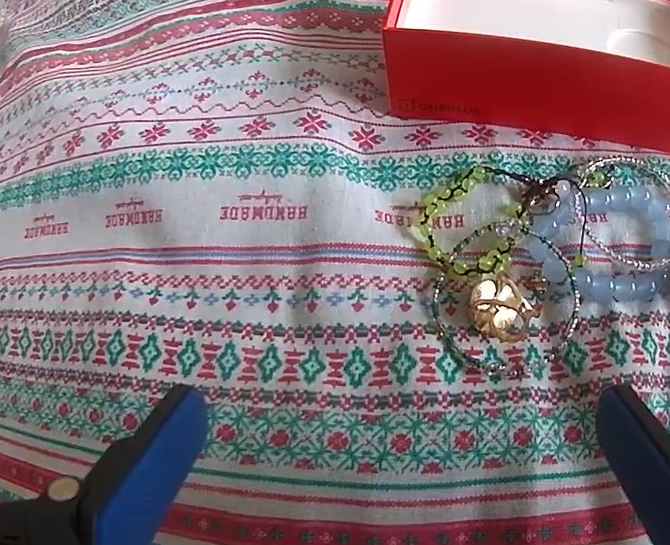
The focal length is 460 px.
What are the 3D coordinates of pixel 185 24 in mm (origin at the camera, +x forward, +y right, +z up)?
(270, -107, 165)

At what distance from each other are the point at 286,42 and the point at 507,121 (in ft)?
0.453

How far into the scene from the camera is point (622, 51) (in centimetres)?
18.3

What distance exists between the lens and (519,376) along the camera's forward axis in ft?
0.533

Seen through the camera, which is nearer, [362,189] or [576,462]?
[576,462]

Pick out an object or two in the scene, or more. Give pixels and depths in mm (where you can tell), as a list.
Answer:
- gold charm (496, 308): 177 mm
- open red box (559, 35)
- green beaded bracelet (455, 215)
- blue bead bracelet (611, 245)

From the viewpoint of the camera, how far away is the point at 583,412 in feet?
0.492

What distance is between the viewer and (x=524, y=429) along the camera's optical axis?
0.495ft

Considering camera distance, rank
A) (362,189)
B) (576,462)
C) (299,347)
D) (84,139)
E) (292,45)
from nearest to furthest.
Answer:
(576,462) < (299,347) < (362,189) < (84,139) < (292,45)

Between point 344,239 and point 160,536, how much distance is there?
0.146 meters

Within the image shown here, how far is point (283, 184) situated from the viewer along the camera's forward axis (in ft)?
0.674

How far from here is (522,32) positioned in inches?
7.66

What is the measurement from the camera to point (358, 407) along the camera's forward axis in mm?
165

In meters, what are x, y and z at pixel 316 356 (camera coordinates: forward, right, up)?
(0.179, -0.008, -0.033)

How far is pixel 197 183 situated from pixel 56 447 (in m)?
0.143

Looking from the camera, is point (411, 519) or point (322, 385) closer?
point (411, 519)

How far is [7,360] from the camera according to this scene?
20.1 cm

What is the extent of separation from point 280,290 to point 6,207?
200 millimetres
